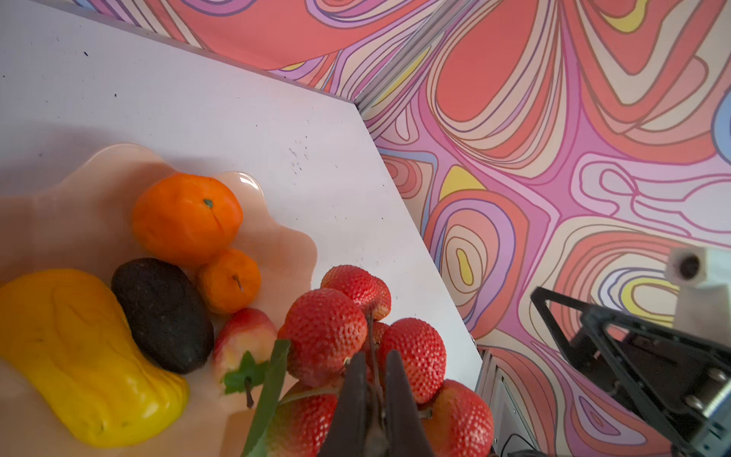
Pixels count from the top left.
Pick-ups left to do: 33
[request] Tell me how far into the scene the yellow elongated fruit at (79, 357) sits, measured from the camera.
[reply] 14.6 cm
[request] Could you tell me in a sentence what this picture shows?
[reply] A pale pink dish of colourful, shiny produce sits on a white surface, with a cluster of red fruit by a dark gripper and a wildly swirled, multicoloured pattern beyond.
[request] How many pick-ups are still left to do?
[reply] There are 33 pick-ups left to do.
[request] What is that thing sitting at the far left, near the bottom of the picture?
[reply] It is a glossy yellow, elongated piece of fruit or vegetable.
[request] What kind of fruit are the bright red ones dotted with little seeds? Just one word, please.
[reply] Strawberries
